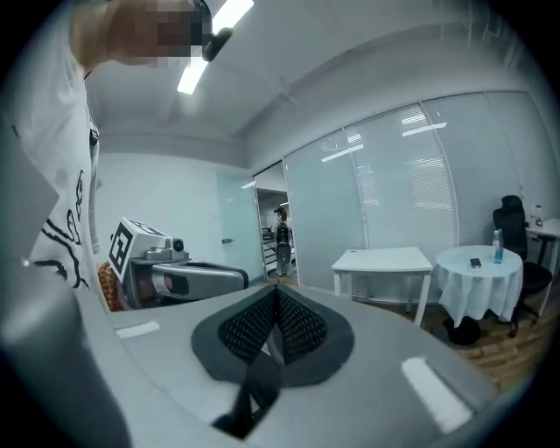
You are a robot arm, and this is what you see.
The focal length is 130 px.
In the comparison between the surface at [322, 226] and the surface at [226, 229], the closer to the camera is the surface at [322, 226].
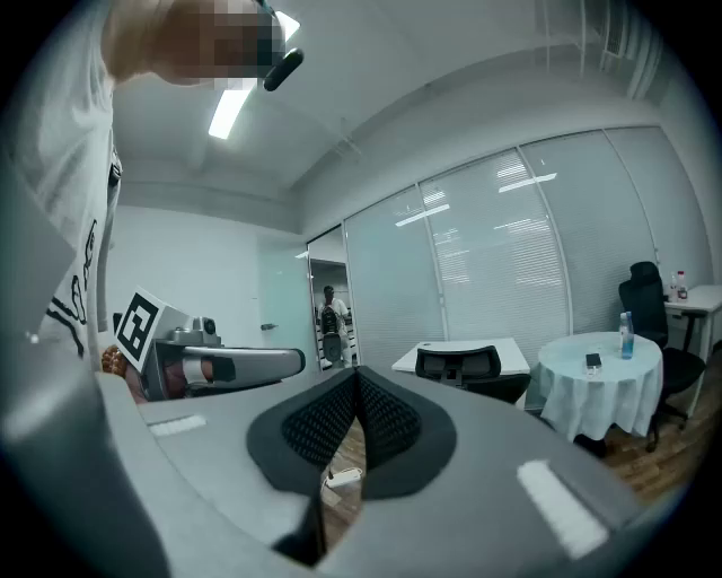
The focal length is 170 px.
In the comparison between the person seen at [340, 307] and the office chair seen at [458, 365], the closer to the camera is the office chair.
